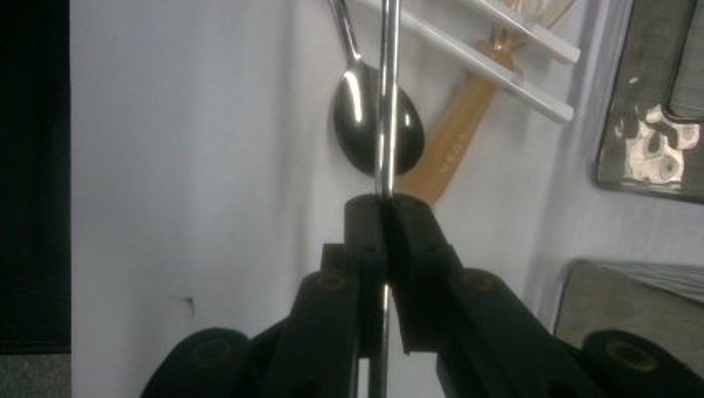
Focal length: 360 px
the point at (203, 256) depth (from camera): 0.157 m
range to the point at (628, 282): 0.169 m
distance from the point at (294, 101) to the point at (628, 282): 0.175 m
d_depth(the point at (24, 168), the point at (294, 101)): 0.040 m
